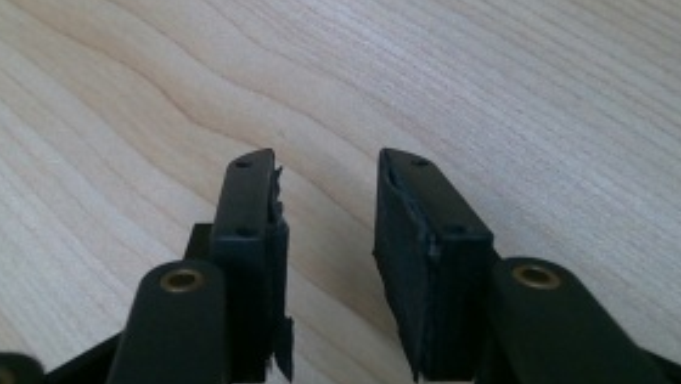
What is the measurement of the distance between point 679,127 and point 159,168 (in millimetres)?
127

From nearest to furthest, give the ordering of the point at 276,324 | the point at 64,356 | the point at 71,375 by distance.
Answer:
the point at 71,375
the point at 276,324
the point at 64,356

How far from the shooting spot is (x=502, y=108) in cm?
13.4

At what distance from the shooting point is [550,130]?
0.133 metres

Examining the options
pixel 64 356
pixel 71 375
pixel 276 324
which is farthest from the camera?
pixel 64 356

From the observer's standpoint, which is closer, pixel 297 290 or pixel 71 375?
pixel 71 375

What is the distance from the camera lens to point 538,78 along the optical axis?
13.6 centimetres

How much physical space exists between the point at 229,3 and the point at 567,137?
95mm

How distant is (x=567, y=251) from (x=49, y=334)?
0.411 feet

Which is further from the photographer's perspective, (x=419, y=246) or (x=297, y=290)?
(x=297, y=290)

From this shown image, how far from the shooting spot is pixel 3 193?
0.135 metres

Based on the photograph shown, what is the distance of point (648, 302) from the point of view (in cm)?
12.4

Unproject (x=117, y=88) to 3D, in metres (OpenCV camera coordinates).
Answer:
(-0.062, -0.029, 0.139)

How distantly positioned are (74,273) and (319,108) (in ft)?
0.249

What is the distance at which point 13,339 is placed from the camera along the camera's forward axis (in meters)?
0.127

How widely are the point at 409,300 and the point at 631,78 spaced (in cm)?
9.0

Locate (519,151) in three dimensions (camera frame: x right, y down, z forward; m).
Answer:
(0.042, -0.010, 0.132)

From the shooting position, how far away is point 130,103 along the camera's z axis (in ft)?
0.455

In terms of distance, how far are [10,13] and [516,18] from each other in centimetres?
14.5

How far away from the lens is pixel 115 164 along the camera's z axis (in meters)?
0.135

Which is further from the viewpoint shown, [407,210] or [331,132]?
[331,132]

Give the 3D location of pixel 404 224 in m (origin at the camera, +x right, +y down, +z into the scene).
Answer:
(0.010, 0.005, 0.083)

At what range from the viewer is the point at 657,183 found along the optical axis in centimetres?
13.0
